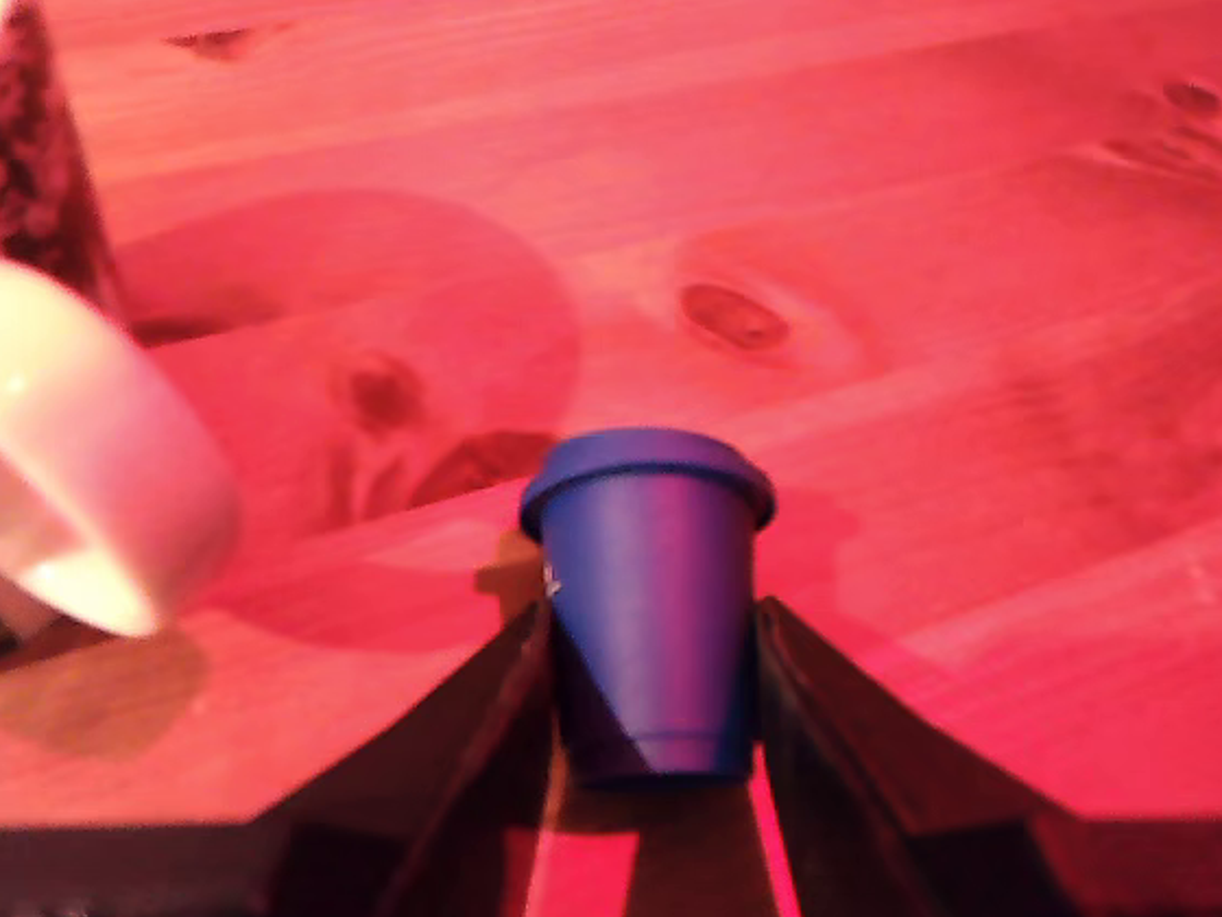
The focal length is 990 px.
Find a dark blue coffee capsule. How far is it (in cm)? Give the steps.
Location: (651, 603)
Endpoints: (648, 429), (648, 789)
Size in the image = 789 − 429 = 360 px
Physical size ≈ 4.4 cm
Distance = focal length × physical size ÷ size in the image = 990 × 4.4 ÷ 360 = 12.1 cm
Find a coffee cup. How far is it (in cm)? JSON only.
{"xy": [16, 145], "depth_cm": 9.9}
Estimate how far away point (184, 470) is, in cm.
9.5
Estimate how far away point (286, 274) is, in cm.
18.6
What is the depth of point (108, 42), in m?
0.224
